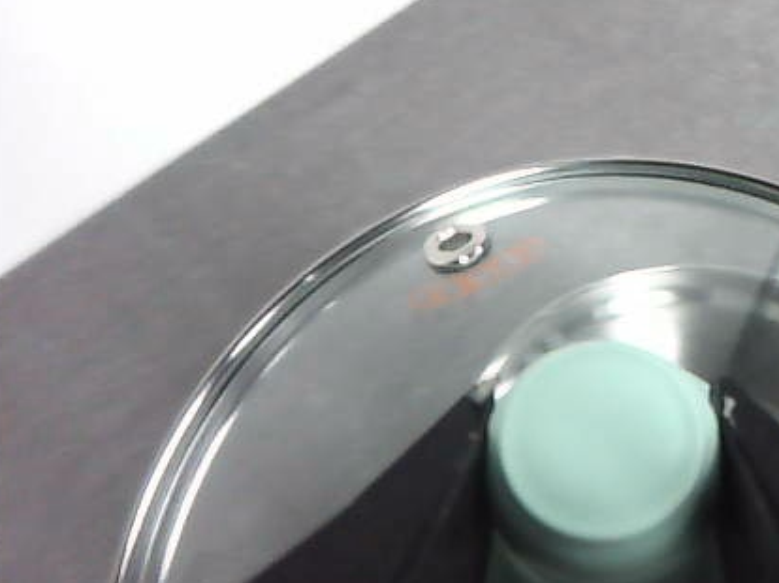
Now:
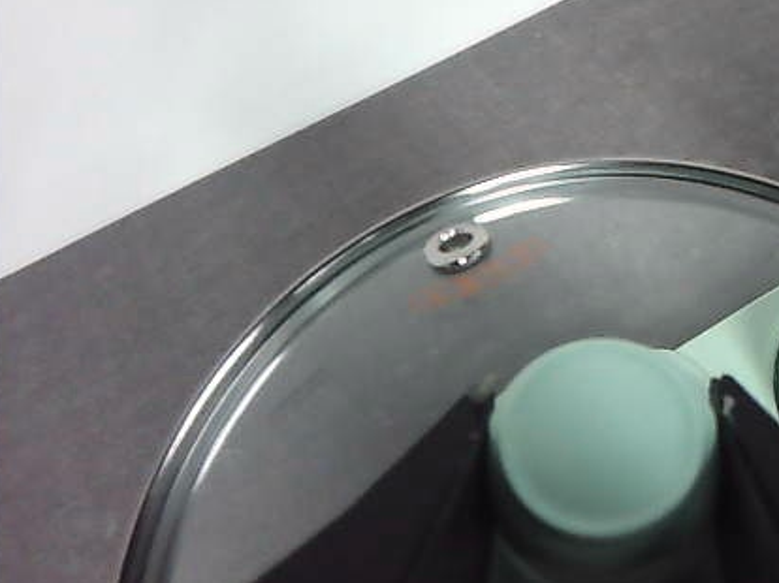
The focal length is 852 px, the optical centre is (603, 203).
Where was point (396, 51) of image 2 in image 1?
[21, 221]
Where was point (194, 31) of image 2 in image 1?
out of view
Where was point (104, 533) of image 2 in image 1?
out of view
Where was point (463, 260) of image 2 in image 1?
moved
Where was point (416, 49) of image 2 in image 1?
[51, 213]
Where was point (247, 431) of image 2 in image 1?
moved
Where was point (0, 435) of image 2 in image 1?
out of view
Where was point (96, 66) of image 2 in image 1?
out of view
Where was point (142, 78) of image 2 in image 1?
out of view
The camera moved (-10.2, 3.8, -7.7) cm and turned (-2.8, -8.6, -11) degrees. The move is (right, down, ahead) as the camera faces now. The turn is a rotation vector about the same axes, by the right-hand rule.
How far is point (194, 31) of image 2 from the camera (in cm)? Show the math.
Same point in image 1: out of view, so can't triangulate
Estimated depth ≈ 51.6 cm
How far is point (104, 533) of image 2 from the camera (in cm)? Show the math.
Same point in image 1: out of view, so can't triangulate
Estimated depth ≈ 44.8 cm
